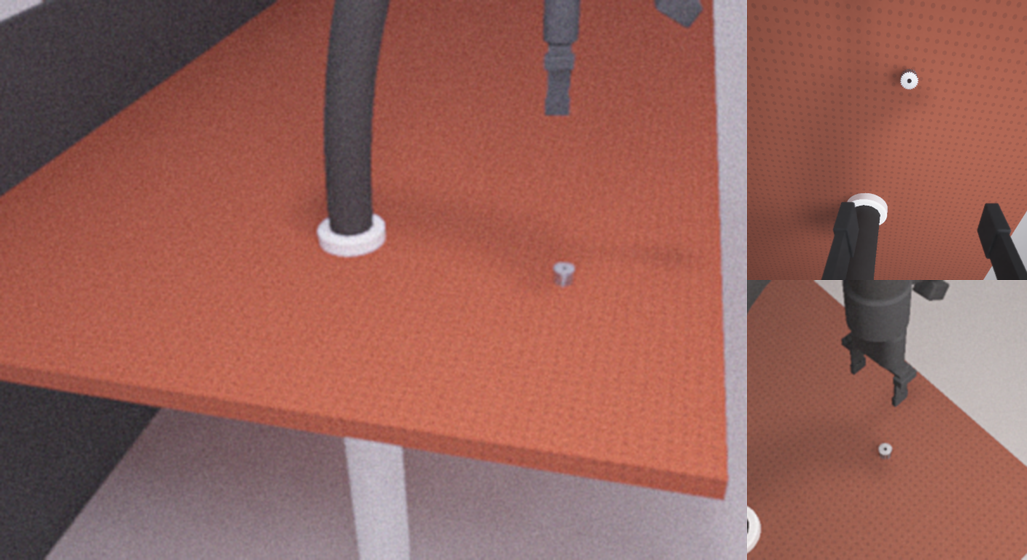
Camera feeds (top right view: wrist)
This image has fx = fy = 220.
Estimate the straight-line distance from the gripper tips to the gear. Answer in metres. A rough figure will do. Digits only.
0.22
